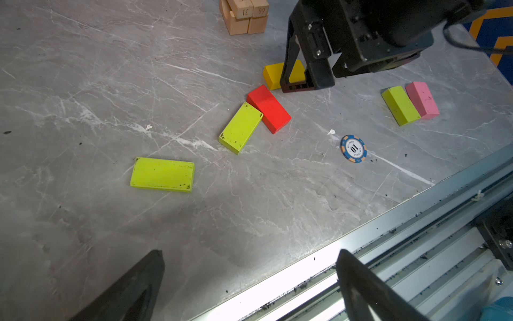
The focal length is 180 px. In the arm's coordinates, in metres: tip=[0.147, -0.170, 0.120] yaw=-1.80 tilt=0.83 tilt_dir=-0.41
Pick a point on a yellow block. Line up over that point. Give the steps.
Yellow block: pixel (273, 70)
Spot straight below the gripper: (228, 243)
Gap right in the image ≈ 0.056 m
Gap up in the image ≈ 0.215 m
Image right, in the arm's axes = (cos(yaw), sin(yaw)) = (cos(-1.80), sin(-1.80)) = (-0.227, -0.974)
Image up, in the arm's axes = (-sin(yaw), cos(yaw)) = (0.974, -0.227)
Move = gap right * image right + gap up * image up = 0.056 * (-0.227, -0.974) + 0.215 * (0.974, -0.227) = (0.197, -0.103) m
New position = tip + move = (0.147, -0.170) + (0.197, -0.103) = (0.344, -0.273) m
Distance to move = sqrt(0.197^2 + (-0.103)^2) = 0.222 m
Lined up before moving (within 0.02 m)? 0.222 >= 0.02, so no
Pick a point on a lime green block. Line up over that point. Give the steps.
Lime green block: pixel (155, 174)
Spot straight below the gripper: (228, 243)
Gap right in the image ≈ -0.080 m
Gap up in the image ≈ 0.066 m
Image right, in the arm's axes = (cos(yaw), sin(yaw)) = (cos(-1.80), sin(-1.80)) = (-0.227, -0.974)
Image up, in the arm's axes = (-sin(yaw), cos(yaw)) = (0.974, -0.227)
Move = gap right * image right + gap up * image up = -0.080 * (-0.227, -0.974) + 0.066 * (0.974, -0.227) = (0.082, 0.063) m
New position = tip + move = (0.147, -0.170) + (0.082, 0.063) = (0.229, -0.107) m
Distance to move = sqrt(0.082^2 + 0.063^2) = 0.103 m
Lined up before moving (within 0.02 m)? 0.103 >= 0.02, so no
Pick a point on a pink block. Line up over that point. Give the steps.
Pink block: pixel (421, 97)
Spot straight below the gripper: (228, 243)
Gap right in the image ≈ 0.312 m
Gap up in the image ≈ 0.204 m
Image right, in the arm's axes = (cos(yaw), sin(yaw)) = (cos(-1.80), sin(-1.80)) = (-0.227, -0.974)
Image up, in the arm's axes = (-sin(yaw), cos(yaw)) = (0.974, -0.227)
Move = gap right * image right + gap up * image up = 0.312 * (-0.227, -0.974) + 0.204 * (0.974, -0.227) = (0.128, -0.350) m
New position = tip + move = (0.147, -0.170) + (0.128, -0.350) = (0.275, -0.520) m
Distance to move = sqrt(0.128^2 + (-0.350)^2) = 0.373 m
Lined up before moving (within 0.02 m)? 0.373 >= 0.02, so no
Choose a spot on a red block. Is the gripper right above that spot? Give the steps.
Red block: pixel (262, 100)
Spot straight below the gripper: (228, 243)
Gap right in the image ≈ 0.038 m
Gap up in the image ≈ 0.165 m
Image right, in the arm's axes = (cos(yaw), sin(yaw)) = (cos(-1.80), sin(-1.80)) = (-0.227, -0.974)
Image up, in the arm's axes = (-sin(yaw), cos(yaw)) = (0.974, -0.227)
Move = gap right * image right + gap up * image up = 0.038 * (-0.227, -0.974) + 0.165 * (0.974, -0.227) = (0.152, -0.074) m
New position = tip + move = (0.147, -0.170) + (0.152, -0.074) = (0.299, -0.244) m
Distance to move = sqrt(0.152^2 + (-0.074)^2) = 0.169 m
Lined up (within 0.02 m)? 0.169 >= 0.02, so no
